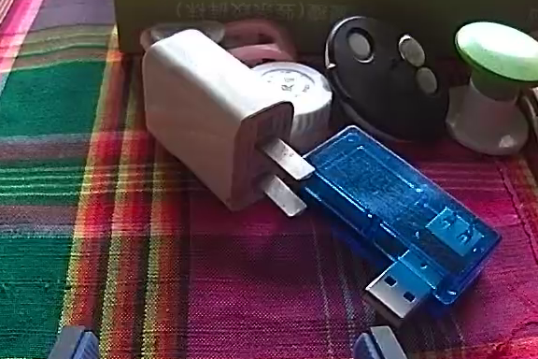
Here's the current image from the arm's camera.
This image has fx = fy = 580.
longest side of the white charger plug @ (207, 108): 4.9 centimeters
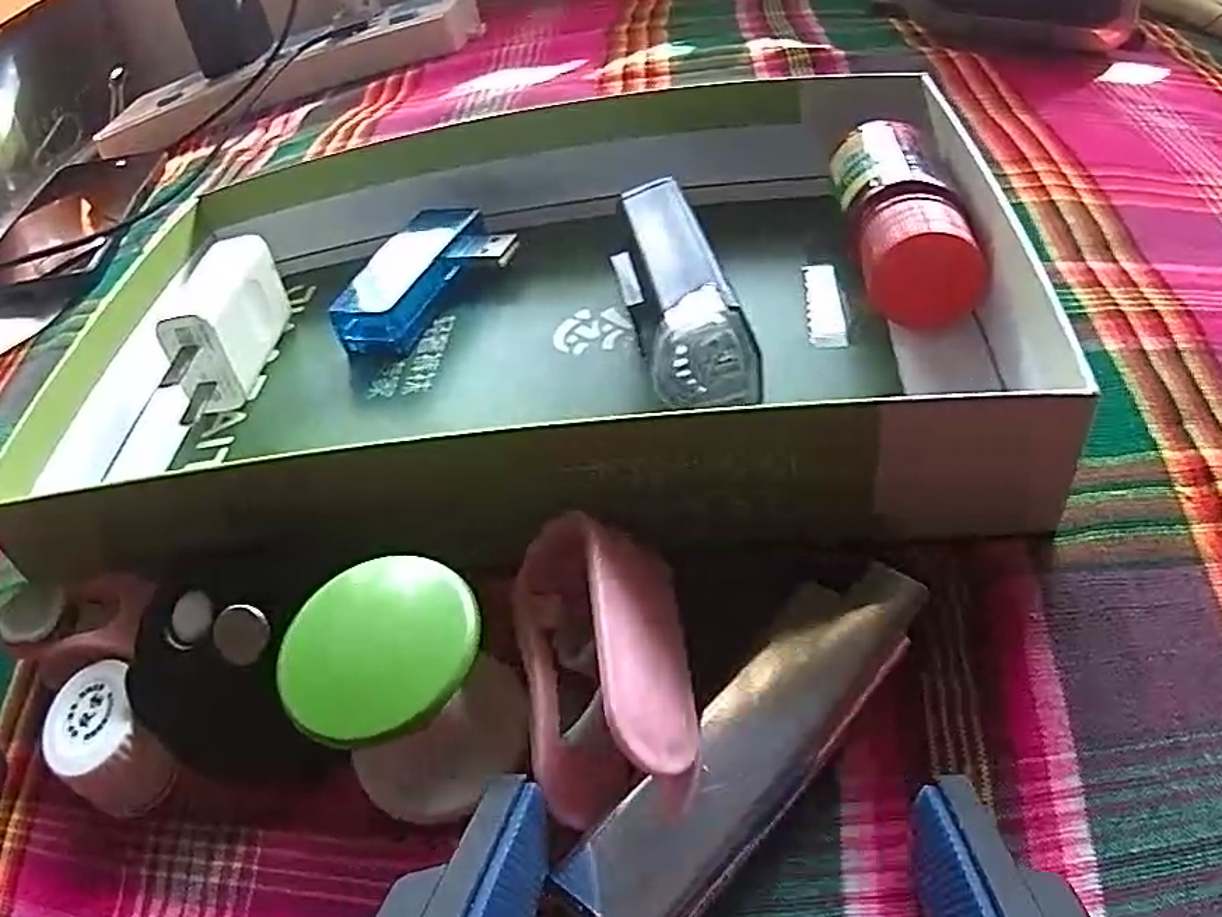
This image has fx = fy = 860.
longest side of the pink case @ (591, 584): 4.5 centimeters
